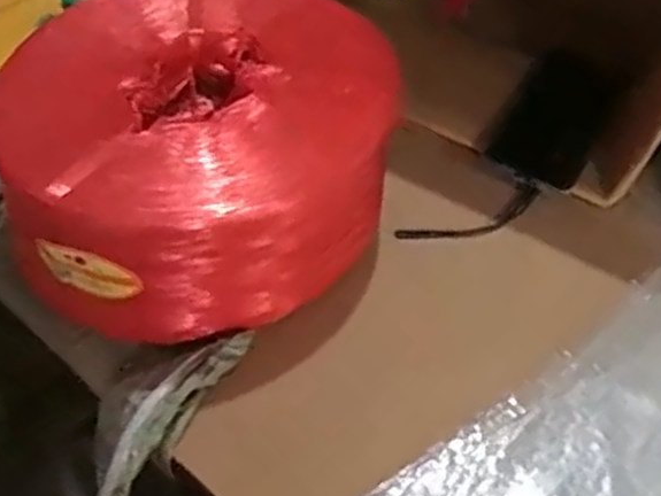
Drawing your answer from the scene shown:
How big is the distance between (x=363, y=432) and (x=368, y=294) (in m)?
0.115

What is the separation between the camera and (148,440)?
0.529 m

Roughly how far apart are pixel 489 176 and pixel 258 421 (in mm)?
307

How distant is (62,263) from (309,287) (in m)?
0.173

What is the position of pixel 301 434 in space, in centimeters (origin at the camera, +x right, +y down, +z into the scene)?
(-1.9, 12.0, 55.2)

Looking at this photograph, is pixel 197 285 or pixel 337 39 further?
pixel 337 39

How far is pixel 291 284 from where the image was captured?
58.7 cm

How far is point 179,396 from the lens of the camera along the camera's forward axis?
21.50 inches

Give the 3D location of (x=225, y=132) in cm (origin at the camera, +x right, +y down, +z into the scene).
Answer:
(-7.0, -7.7, 56.1)

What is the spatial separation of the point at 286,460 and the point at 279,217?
155 mm

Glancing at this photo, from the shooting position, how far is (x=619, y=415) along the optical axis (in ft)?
1.923

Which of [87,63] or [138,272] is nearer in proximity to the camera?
[138,272]

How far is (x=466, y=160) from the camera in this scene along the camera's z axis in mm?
737

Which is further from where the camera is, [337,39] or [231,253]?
[337,39]

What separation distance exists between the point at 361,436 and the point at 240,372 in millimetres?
92

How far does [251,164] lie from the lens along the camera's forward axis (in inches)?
21.37

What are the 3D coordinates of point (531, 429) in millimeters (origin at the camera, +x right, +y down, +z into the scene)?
(131, 119, 570)

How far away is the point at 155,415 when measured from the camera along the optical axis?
1.761ft

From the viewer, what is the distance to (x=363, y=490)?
1.749 feet

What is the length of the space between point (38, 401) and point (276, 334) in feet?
1.035

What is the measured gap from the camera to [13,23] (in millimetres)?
884
